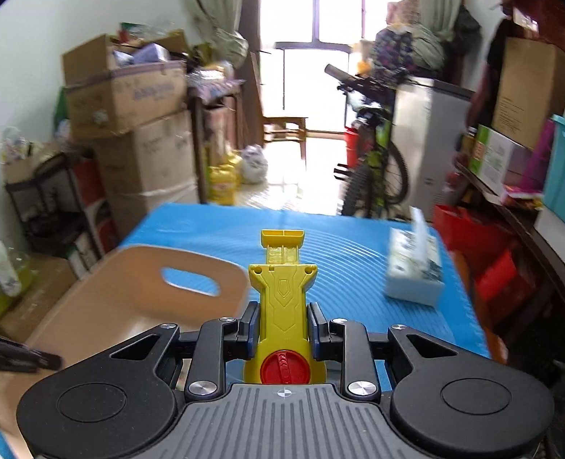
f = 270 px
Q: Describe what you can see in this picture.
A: Black gripper fingers are around an upright yellow object with a red round part, above a blue surface with an open cardboard box and a small white box, in a cluttered room with stacked boxes and a bicycle.
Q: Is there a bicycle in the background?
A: Yes, a bicycle is standing in the background.
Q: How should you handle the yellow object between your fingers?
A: Grip it gently but firmly, keeping it upright.
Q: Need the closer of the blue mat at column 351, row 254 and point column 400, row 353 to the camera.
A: point column 400, row 353
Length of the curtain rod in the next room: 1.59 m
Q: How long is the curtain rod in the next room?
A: 1.59 m
